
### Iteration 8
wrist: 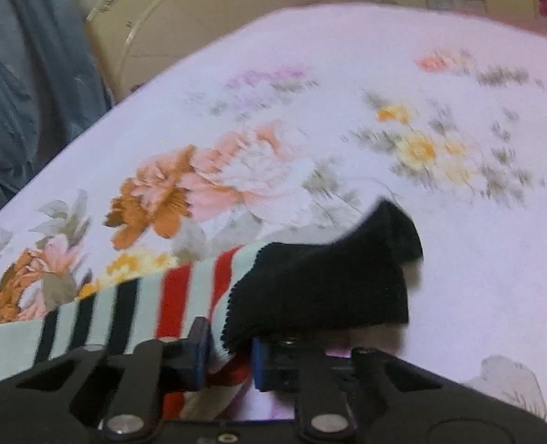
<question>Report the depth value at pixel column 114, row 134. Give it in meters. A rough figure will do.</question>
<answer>0.40m</answer>
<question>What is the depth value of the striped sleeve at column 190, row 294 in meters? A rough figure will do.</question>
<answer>0.18m</answer>
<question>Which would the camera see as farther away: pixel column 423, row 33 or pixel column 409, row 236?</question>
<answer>pixel column 423, row 33</answer>

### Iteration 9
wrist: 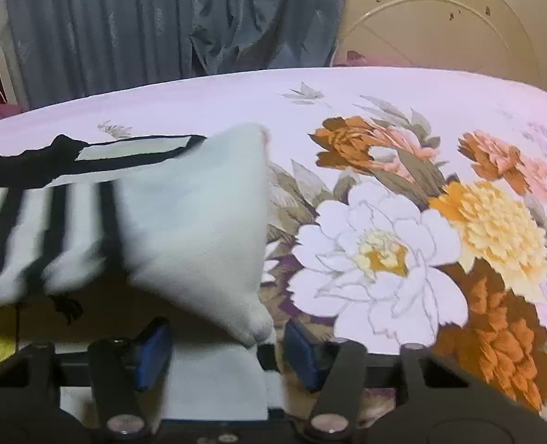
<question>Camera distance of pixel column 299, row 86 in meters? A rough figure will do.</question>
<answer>0.43m</answer>
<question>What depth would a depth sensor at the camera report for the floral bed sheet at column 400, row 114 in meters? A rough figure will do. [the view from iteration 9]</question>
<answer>0.37m</answer>
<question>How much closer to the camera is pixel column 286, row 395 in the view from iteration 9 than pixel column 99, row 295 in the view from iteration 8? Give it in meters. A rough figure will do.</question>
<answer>0.06m</answer>

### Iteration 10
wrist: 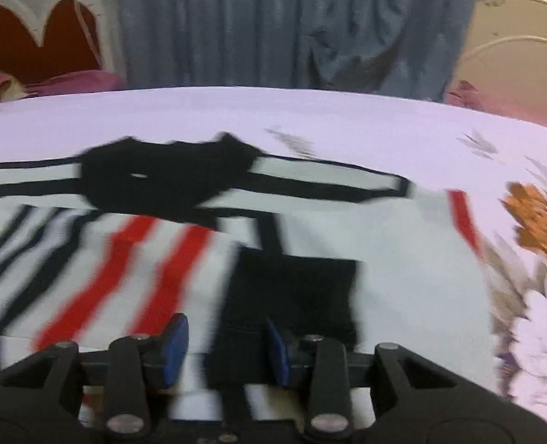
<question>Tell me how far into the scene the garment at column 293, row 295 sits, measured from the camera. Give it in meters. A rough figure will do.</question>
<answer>0.17m</answer>
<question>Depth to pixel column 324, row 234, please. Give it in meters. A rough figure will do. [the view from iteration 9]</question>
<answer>0.23m</answer>
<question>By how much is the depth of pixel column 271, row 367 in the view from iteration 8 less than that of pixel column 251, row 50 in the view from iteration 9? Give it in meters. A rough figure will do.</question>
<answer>1.12m</answer>
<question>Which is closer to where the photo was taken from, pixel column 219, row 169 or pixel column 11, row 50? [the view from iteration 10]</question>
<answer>pixel column 219, row 169</answer>
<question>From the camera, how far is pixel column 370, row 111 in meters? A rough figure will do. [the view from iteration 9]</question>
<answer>0.38m</answer>
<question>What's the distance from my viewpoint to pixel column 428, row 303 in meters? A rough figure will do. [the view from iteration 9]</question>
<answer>0.18m</answer>
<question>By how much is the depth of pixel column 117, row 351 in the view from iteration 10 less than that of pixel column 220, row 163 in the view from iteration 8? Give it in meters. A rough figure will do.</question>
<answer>0.18m</answer>
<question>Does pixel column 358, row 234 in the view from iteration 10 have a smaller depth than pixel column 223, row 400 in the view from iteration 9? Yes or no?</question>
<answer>no</answer>
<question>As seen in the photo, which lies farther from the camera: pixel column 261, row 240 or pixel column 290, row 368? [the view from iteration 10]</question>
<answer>pixel column 261, row 240</answer>
